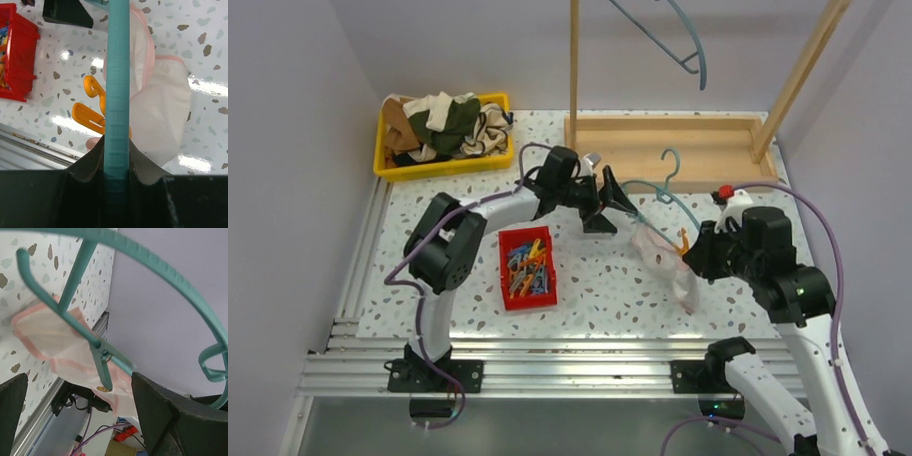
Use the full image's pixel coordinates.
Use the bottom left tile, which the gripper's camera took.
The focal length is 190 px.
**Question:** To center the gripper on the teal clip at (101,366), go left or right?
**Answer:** right

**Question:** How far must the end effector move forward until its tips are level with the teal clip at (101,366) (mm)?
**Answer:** 10

